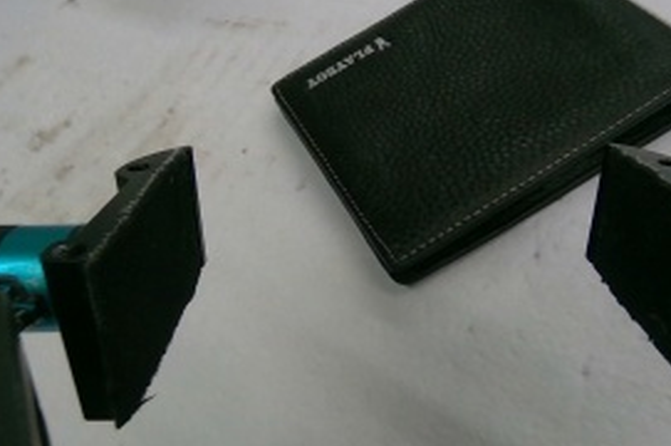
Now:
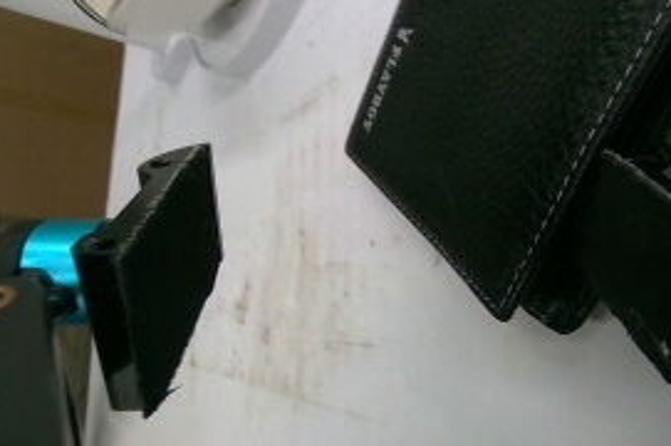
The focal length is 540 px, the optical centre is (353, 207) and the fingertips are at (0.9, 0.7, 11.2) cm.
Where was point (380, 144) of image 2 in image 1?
[317, 101]
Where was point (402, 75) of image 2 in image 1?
[365, 67]
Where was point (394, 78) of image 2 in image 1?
[357, 65]
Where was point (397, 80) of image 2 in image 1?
[358, 68]
